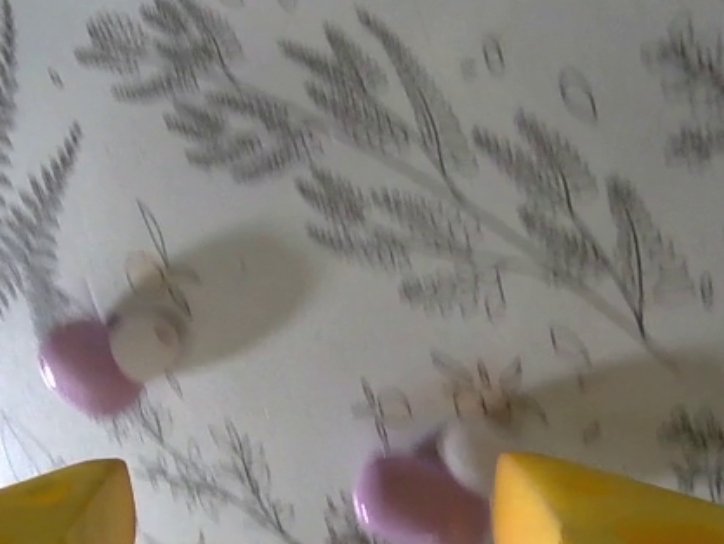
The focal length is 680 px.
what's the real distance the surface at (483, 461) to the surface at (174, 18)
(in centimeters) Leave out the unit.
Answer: 9.0
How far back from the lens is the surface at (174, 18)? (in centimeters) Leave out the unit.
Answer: 11.1
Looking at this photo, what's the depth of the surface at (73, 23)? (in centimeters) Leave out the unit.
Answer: 11.7
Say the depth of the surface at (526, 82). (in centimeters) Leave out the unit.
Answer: 9.8
